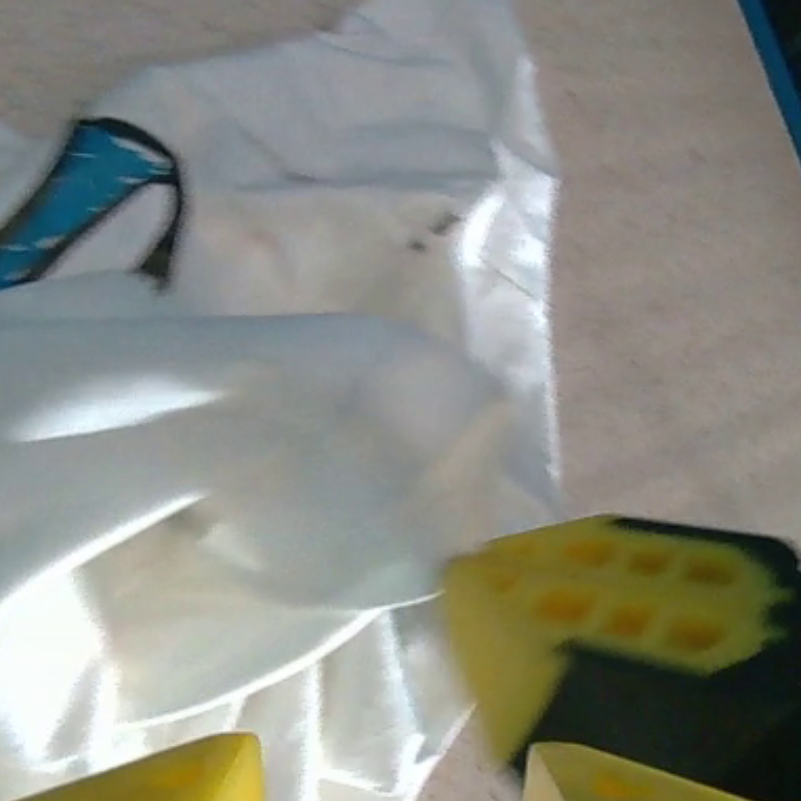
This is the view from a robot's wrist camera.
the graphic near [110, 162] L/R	Left
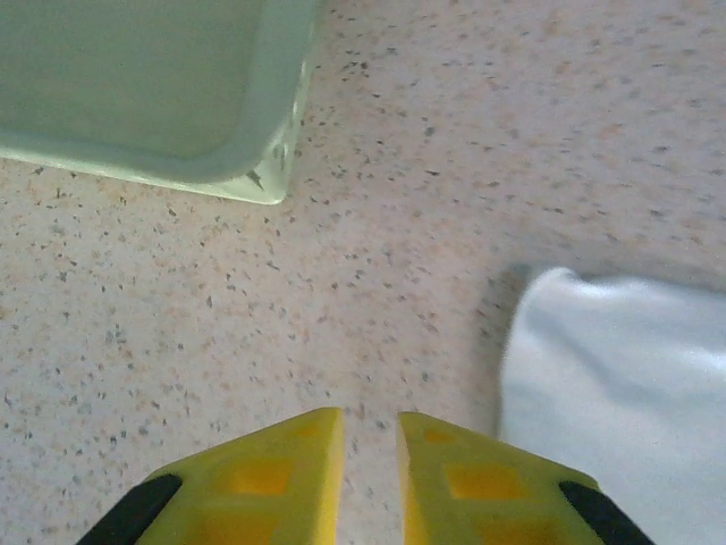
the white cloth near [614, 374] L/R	Right
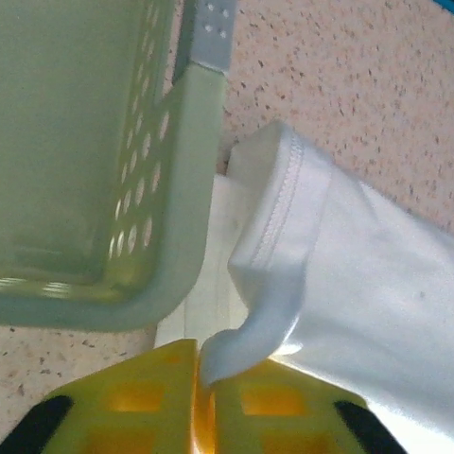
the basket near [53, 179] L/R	Left
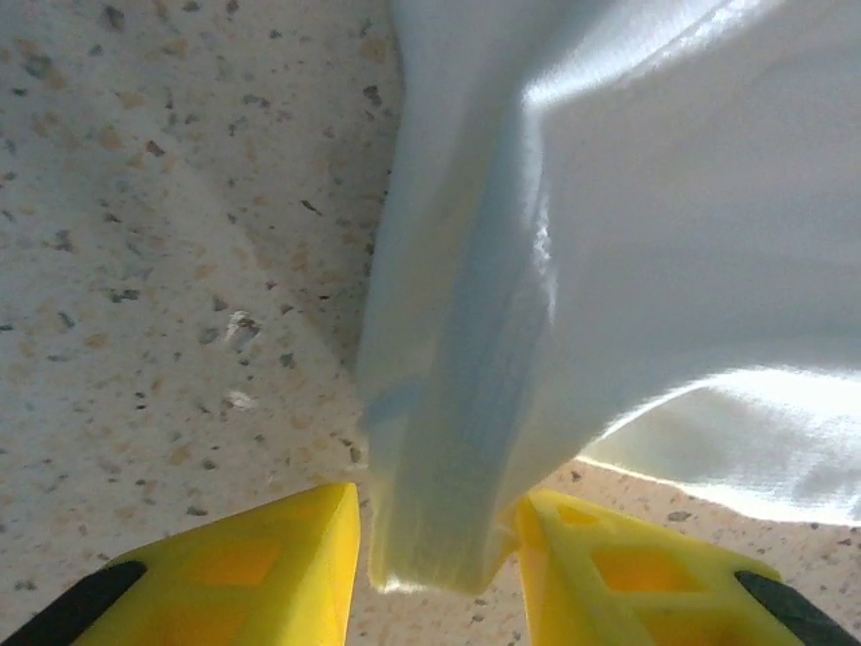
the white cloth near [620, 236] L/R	Right
